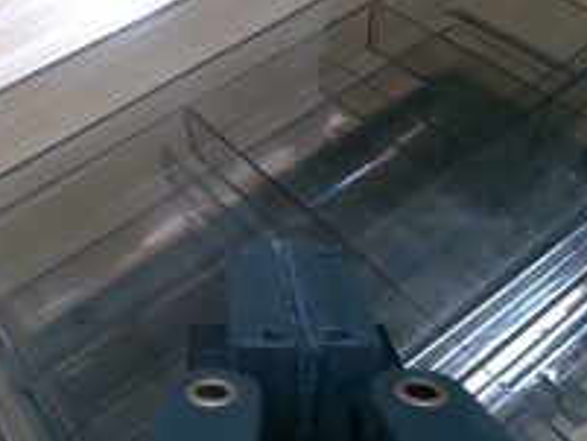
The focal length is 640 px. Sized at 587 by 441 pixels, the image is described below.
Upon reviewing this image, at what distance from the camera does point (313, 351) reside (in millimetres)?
80

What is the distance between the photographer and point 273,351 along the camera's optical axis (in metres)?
0.080

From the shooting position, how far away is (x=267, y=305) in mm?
90

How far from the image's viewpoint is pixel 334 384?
81mm

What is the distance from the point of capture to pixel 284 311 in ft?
0.290

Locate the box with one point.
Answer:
(410, 153)

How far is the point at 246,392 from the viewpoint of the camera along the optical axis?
71 millimetres

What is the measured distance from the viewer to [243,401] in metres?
0.069

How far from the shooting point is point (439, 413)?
0.229 feet

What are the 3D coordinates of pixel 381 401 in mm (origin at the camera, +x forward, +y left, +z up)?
(71, -9, -20)
